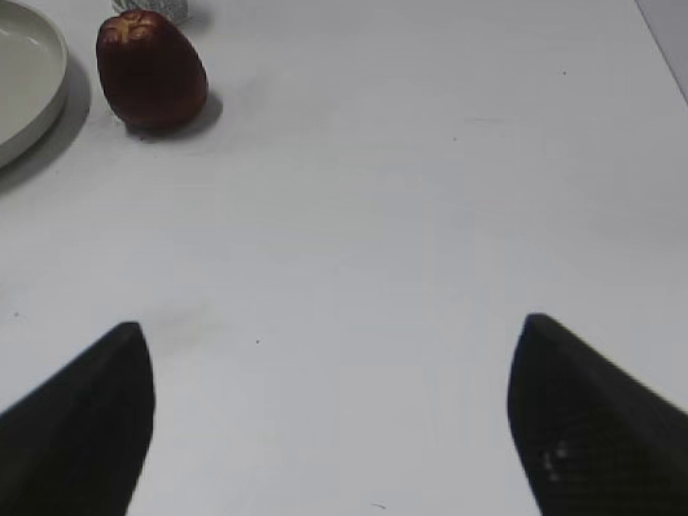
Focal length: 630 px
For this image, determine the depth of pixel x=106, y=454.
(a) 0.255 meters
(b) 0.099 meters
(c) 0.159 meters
b
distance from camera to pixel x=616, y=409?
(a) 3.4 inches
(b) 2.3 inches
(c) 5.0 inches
a
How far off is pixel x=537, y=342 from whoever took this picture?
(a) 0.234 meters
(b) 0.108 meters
b
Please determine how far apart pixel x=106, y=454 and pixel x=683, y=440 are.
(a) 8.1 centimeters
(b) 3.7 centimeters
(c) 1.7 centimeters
a
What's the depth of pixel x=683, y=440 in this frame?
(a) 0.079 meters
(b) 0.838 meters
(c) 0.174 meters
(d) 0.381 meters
a
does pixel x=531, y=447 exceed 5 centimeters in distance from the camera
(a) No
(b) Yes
b
